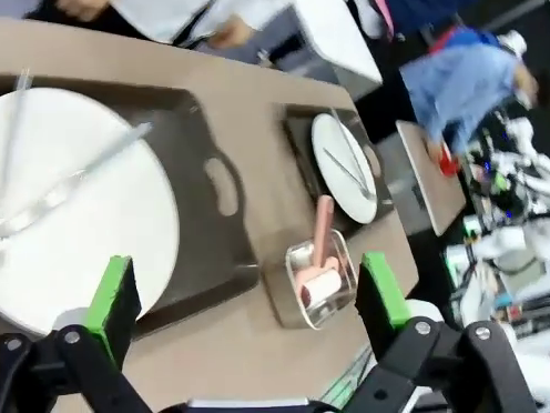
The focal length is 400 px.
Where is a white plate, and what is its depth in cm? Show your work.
Position in the image: (327, 138)
Edges: (321, 115), (368, 222)
Apparent span = √((368 - 321)² + (222 - 115)²) = 117 px
Real span ≈ 27.2 cm
Depth = focal length × real span / apparent span = 400 × 27.2 / 117 = 93.0 cm
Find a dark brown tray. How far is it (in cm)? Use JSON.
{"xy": [216, 265], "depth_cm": 50.5}
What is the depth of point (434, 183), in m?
2.06
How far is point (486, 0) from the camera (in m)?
3.38
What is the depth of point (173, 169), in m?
0.52
